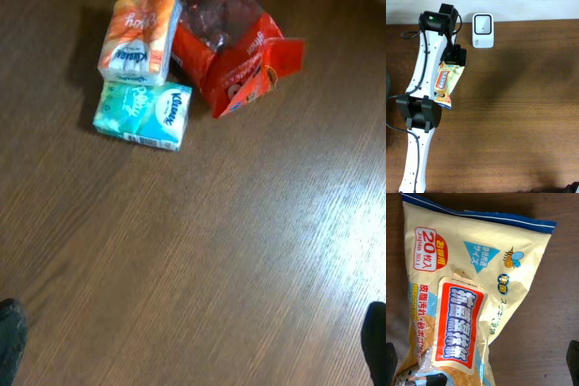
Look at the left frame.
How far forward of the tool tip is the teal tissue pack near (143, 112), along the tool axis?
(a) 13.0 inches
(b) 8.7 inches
(b)
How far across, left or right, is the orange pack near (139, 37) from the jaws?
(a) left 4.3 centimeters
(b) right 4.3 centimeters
(a)
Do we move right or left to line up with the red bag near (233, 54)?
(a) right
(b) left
(a)
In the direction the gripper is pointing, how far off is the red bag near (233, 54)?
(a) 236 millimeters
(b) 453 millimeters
(a)
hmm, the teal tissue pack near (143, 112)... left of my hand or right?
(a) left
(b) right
(a)
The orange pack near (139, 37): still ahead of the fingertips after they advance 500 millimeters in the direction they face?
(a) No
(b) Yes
(a)
